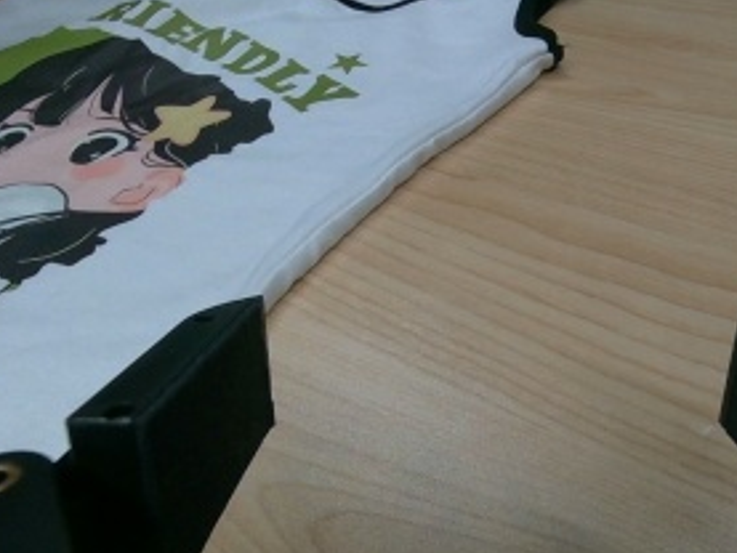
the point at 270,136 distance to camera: 241 millimetres
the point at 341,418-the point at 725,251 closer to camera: the point at 341,418
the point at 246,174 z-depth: 221 millimetres
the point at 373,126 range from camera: 238 millimetres
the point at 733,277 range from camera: 159 millimetres
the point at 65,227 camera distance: 209 millimetres
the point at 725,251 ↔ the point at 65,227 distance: 217 millimetres
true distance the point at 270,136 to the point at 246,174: 27 millimetres
